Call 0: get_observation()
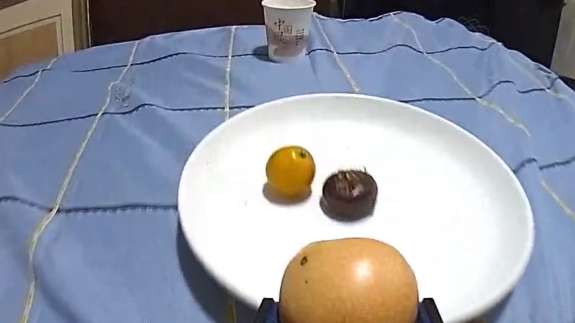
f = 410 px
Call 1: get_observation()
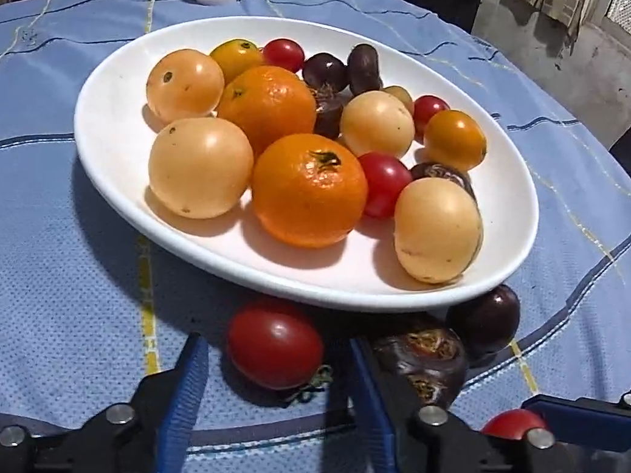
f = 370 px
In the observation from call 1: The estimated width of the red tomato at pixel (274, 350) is 31 mm.
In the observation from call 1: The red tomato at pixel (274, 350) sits 107 mm from the camera.
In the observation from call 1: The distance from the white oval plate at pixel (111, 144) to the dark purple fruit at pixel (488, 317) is 175 mm.
